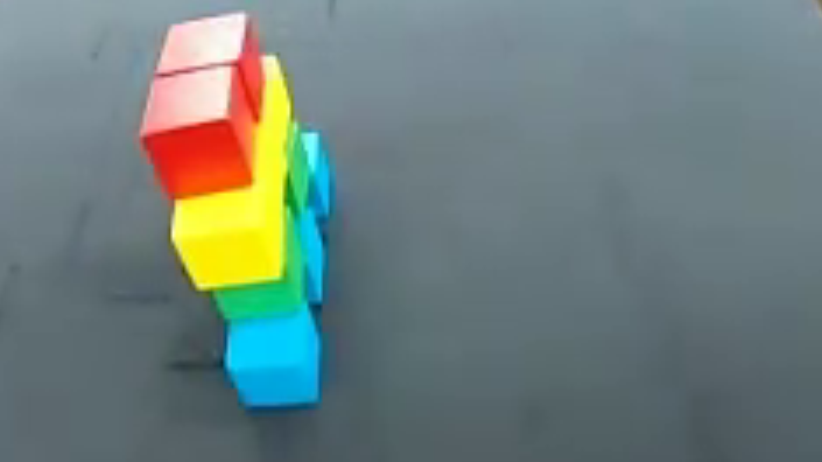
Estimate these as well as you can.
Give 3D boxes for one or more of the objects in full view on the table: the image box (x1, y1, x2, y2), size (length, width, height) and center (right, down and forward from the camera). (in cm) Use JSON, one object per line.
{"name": "blue cube", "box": [224, 308, 322, 410], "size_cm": [3.3, 2.2, 3.2], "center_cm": [-5.0, 5.2, 27.6]}

